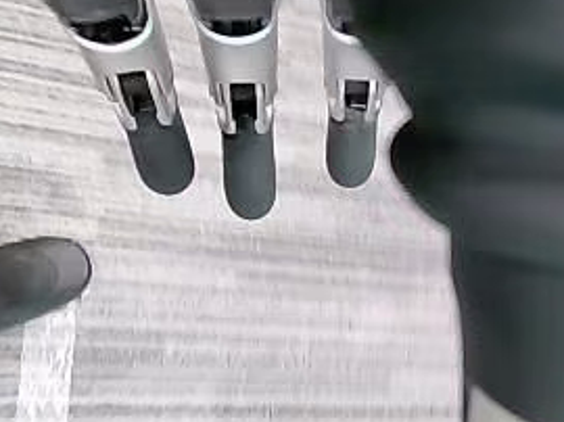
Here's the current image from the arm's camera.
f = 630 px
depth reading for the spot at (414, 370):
25 in.
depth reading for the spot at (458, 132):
2 in.
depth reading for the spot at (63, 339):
21 in.
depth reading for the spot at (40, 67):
22 in.
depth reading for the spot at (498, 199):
2 in.
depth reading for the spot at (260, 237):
24 in.
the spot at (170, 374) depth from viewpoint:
22 in.
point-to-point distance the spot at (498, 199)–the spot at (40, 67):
22 in.
